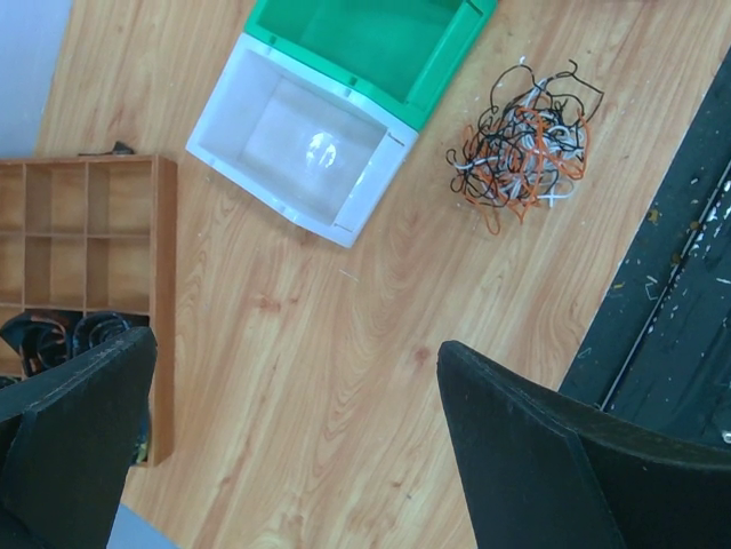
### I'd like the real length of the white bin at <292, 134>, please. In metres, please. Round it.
around 0.19 metres

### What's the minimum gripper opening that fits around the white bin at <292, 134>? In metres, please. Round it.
Somewhere near 0.12 metres.

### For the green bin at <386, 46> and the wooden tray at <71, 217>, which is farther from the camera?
The wooden tray is more distant.

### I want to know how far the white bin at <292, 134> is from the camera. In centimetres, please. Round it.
The depth is 52 centimetres.

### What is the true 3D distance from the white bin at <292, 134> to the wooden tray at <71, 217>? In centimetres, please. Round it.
Best guess: 30 centimetres.

